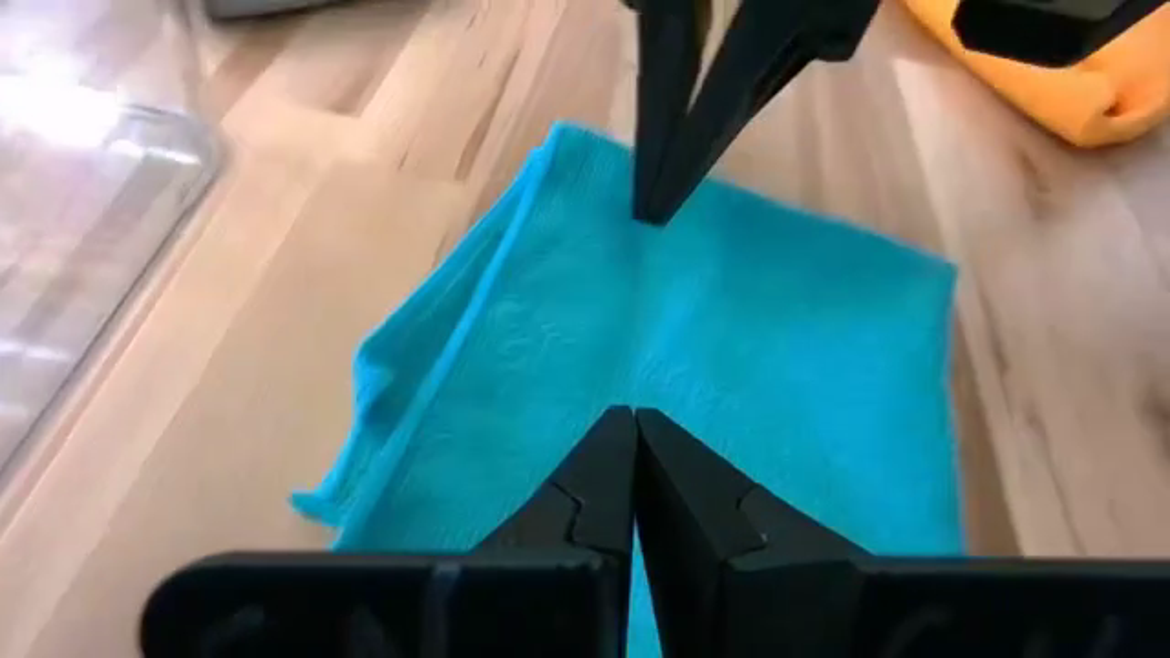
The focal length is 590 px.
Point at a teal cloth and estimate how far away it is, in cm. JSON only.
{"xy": [750, 318], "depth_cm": 18.5}
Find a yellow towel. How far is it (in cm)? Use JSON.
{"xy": [1099, 101], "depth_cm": 25.2}
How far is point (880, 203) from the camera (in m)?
0.228
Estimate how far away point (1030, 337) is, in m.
0.199
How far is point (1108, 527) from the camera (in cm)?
16.2
